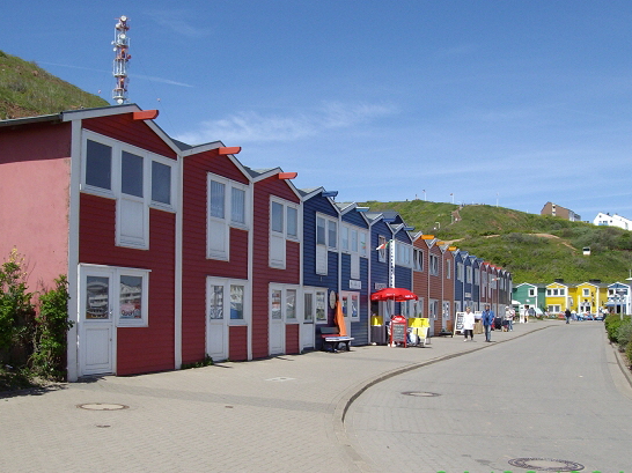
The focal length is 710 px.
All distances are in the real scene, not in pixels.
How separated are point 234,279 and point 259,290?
157 centimetres

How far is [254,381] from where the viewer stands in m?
15.3

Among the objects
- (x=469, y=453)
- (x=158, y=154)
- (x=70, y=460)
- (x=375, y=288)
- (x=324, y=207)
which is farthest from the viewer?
(x=375, y=288)

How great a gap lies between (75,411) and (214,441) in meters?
2.70

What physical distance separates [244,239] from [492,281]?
50.1 metres

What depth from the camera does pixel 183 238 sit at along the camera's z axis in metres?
17.1

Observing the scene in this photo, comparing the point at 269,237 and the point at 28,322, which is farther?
the point at 269,237

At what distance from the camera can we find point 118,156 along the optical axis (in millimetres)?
14812

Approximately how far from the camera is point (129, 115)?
49.6ft

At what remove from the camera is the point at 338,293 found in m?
26.9

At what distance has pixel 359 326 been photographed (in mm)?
29626

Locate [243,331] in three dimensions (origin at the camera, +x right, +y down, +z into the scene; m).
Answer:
(-1.98, 2.61, 19.51)

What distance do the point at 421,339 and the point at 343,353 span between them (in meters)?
7.06

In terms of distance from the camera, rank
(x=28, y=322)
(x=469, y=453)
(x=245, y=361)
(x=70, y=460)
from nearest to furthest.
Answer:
(x=70, y=460) → (x=469, y=453) → (x=28, y=322) → (x=245, y=361)

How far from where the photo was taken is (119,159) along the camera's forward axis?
14834 millimetres

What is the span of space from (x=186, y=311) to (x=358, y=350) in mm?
10526

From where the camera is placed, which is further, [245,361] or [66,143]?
[245,361]

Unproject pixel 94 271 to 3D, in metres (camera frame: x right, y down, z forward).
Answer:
(-4.30, 0.68, 13.91)

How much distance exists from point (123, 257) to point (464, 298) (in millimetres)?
40860

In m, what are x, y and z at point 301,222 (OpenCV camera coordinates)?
(-0.48, -0.46, 23.72)

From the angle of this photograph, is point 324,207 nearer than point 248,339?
No

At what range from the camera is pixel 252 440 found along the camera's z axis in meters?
8.97

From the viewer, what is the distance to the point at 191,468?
23.8 feet
